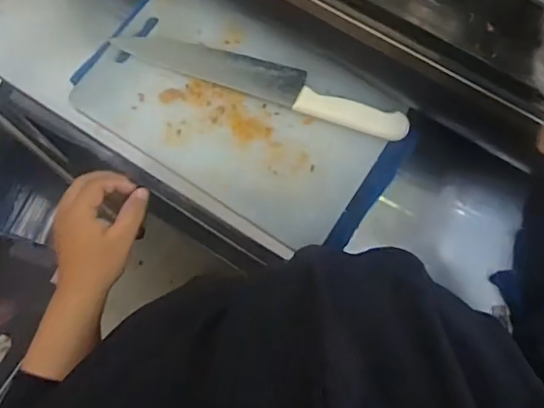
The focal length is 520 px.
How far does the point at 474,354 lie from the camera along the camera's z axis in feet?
0.96

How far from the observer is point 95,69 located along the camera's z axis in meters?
0.64

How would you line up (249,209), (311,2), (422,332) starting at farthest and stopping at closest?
(249,209)
(311,2)
(422,332)

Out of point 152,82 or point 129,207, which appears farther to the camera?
point 152,82

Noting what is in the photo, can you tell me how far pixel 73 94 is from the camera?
0.62 m

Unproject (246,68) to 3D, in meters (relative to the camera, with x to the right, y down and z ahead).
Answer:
(-0.031, -0.167, 0.630)

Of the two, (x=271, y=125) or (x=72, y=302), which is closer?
(x=72, y=302)

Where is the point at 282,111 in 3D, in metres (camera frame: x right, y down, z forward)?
(0.012, -0.112, 0.615)

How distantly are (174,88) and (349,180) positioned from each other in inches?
9.42

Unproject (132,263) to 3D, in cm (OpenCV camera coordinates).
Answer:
(-37.9, 16.1, 142.0)

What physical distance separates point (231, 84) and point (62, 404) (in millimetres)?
572

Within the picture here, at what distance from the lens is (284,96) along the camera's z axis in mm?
618

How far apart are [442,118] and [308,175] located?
0.541ft

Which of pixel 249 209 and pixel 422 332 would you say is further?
pixel 249 209

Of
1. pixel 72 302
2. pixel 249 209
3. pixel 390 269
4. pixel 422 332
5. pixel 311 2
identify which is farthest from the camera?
pixel 249 209

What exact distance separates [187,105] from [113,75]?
0.338ft

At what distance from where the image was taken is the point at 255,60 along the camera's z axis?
0.64 m

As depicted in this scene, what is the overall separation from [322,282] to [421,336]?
0.07m

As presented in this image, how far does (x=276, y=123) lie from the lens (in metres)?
0.61

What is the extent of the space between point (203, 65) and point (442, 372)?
47.6 centimetres

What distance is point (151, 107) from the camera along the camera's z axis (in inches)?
24.44

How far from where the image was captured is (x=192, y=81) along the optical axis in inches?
24.73

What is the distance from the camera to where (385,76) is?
605mm
